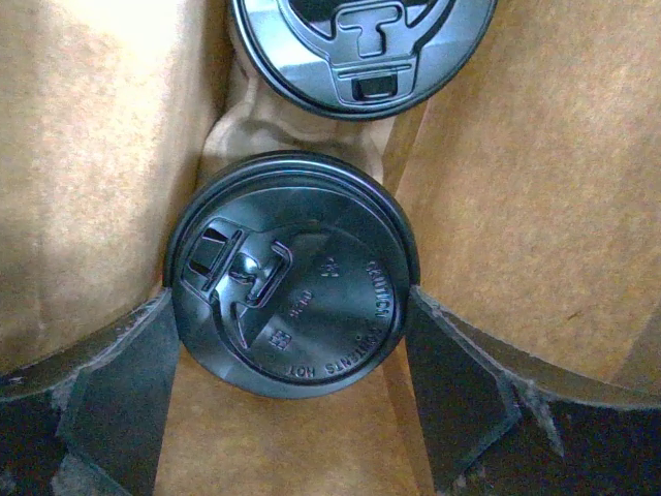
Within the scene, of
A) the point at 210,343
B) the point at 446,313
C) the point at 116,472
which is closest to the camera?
the point at 116,472

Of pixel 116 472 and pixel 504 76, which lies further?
pixel 504 76

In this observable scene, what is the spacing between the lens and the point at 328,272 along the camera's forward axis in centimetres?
14.1

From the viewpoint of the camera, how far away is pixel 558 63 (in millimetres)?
146

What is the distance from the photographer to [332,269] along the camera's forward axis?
0.141 m

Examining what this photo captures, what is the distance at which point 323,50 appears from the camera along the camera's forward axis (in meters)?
0.126

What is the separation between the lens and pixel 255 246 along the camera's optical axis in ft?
0.444

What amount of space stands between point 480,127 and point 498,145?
14mm

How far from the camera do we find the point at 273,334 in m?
0.145

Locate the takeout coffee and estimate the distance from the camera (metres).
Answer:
(291, 274), 0.140 metres

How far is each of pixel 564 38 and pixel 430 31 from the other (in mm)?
49

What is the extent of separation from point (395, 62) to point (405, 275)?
0.064 m

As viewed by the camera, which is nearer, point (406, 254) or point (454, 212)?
point (406, 254)

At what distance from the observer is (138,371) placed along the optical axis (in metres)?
0.100

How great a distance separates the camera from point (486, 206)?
0.176m

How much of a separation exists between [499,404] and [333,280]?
0.233 feet

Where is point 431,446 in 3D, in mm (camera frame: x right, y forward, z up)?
(26, 118, -52)

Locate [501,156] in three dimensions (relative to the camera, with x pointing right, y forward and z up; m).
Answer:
(0.063, 0.170, 0.034)
